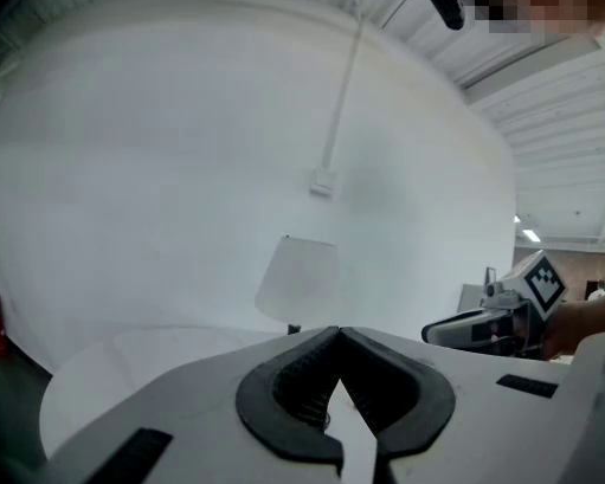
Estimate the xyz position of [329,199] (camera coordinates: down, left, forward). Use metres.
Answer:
(-0.162, -0.100, 0.658)

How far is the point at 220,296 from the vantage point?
600 millimetres

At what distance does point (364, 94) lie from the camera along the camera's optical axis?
66.6cm

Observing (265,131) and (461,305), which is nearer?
(265,131)

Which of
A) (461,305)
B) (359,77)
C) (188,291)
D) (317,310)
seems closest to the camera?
(317,310)

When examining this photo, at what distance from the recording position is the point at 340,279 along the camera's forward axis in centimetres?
67.6

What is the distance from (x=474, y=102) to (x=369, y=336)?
6.049 feet

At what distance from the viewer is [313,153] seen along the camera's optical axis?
63.9 centimetres

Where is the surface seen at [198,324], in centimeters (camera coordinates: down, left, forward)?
(29.0, 37.8, 58.2)

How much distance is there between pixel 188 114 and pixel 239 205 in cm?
41.6

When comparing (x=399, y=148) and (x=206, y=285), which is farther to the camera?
(x=399, y=148)

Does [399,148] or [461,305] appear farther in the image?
[461,305]

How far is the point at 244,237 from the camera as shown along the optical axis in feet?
1.999

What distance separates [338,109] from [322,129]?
13.5 centimetres

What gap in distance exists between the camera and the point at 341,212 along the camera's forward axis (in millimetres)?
668

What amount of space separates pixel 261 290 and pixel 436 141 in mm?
1136

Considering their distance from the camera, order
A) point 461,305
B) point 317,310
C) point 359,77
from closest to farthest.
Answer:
1. point 317,310
2. point 359,77
3. point 461,305

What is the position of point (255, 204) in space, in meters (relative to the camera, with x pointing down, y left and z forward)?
(-0.129, 0.164, 0.612)

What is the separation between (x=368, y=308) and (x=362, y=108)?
0.902 metres

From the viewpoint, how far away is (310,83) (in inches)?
24.47

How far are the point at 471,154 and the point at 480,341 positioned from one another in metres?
1.389

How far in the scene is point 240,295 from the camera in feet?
2.008

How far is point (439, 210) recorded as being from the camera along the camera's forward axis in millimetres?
765
